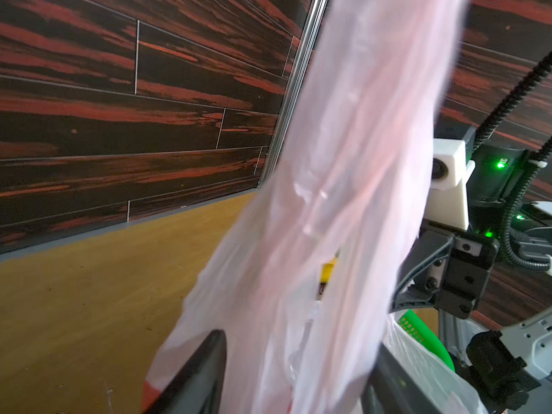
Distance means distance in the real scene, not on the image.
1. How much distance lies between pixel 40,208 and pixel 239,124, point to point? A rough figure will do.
19 inches
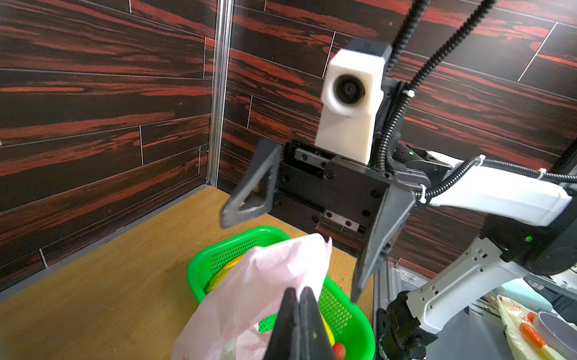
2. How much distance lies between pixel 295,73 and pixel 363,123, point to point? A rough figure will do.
22 inches
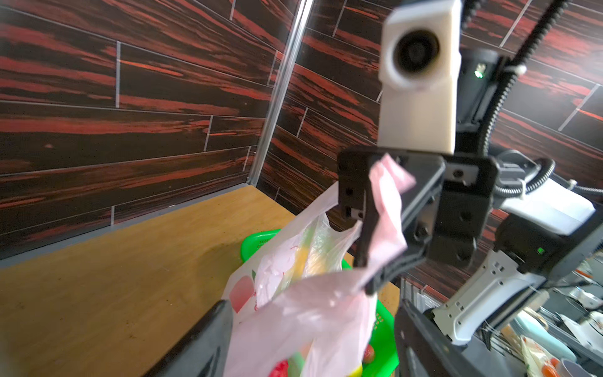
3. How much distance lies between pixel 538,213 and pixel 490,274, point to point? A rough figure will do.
6 inches
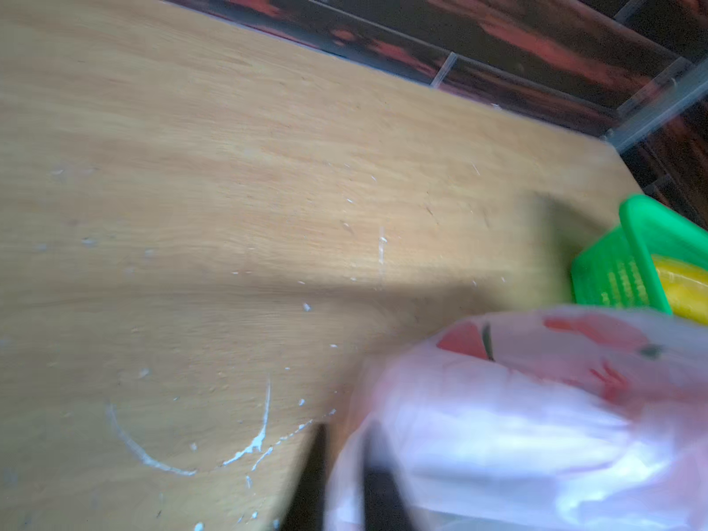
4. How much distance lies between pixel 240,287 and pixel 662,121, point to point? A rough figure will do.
36 inches
